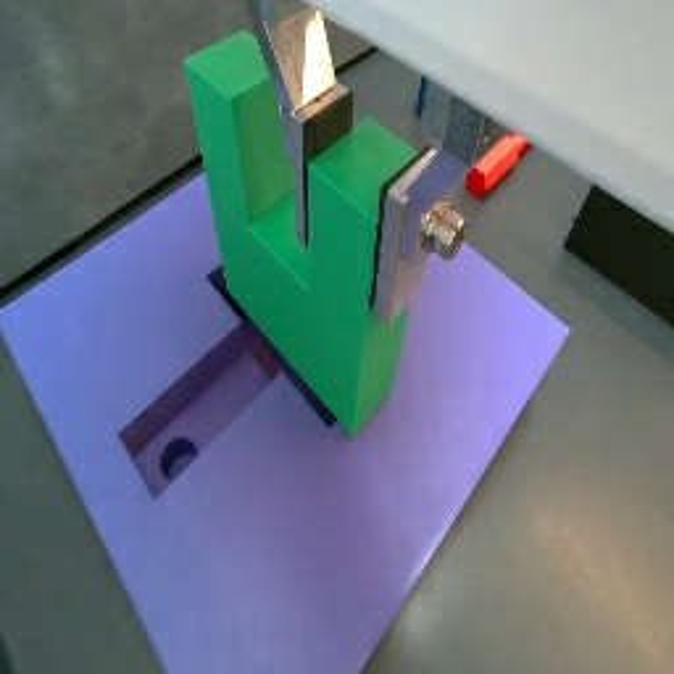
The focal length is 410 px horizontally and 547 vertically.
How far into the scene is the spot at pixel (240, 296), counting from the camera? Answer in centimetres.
22.6

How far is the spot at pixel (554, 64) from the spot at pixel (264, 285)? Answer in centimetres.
15.0

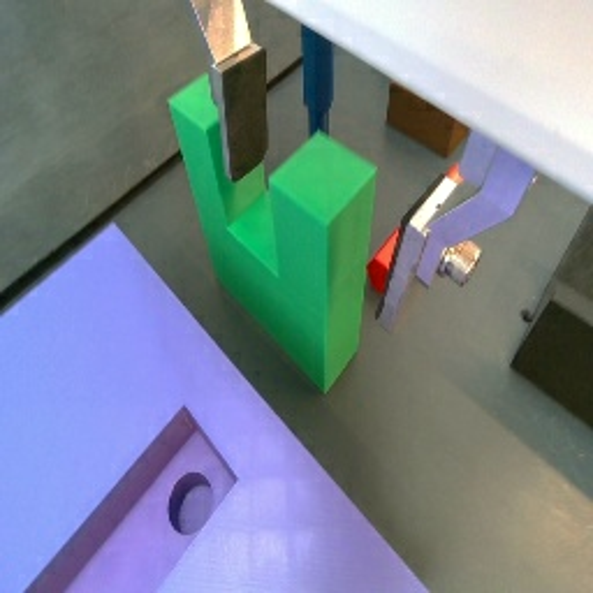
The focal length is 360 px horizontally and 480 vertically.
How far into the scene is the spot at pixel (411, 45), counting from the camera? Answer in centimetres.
7.0

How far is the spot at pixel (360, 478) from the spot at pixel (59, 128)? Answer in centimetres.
27.4

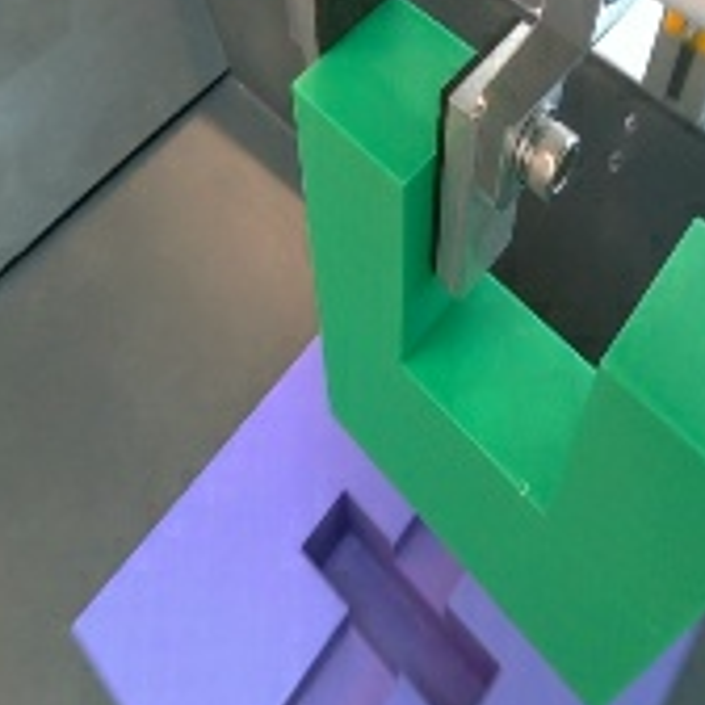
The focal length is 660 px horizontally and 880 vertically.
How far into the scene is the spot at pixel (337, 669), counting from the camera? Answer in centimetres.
33.4

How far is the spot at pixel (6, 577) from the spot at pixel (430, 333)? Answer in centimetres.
34.0

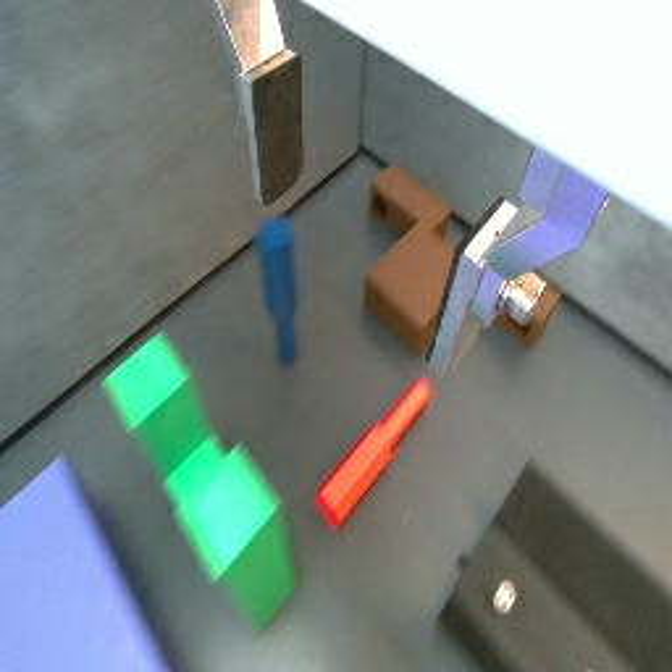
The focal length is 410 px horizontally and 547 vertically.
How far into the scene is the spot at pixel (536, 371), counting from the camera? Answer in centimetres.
32.5

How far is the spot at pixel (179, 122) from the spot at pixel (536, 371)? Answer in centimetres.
33.4

